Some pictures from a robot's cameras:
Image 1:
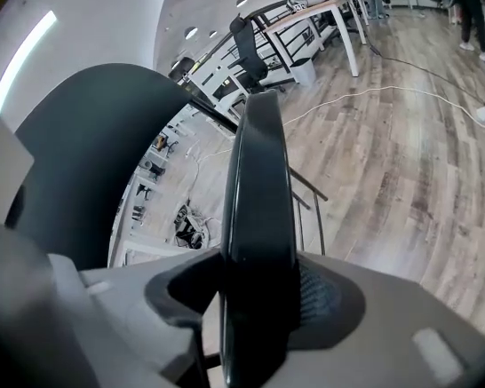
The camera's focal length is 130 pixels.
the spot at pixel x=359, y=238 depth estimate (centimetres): 51.1
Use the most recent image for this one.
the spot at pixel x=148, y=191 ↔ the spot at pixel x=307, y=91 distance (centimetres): 510.8
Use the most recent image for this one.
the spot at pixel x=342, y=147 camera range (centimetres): 71.6
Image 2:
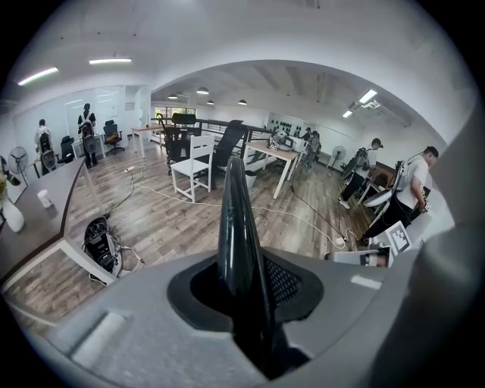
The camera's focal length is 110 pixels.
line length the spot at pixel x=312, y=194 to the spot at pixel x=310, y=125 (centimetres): 498.1
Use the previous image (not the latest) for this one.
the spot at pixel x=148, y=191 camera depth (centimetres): 418.6
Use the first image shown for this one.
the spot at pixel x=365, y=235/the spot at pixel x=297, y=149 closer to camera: spot at pixel x=365, y=235
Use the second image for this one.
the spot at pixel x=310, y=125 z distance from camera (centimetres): 505.2
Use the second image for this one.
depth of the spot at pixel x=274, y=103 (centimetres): 522.3
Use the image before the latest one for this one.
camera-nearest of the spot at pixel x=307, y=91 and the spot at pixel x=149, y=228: spot at pixel x=307, y=91
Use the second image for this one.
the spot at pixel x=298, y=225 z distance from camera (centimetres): 148.1
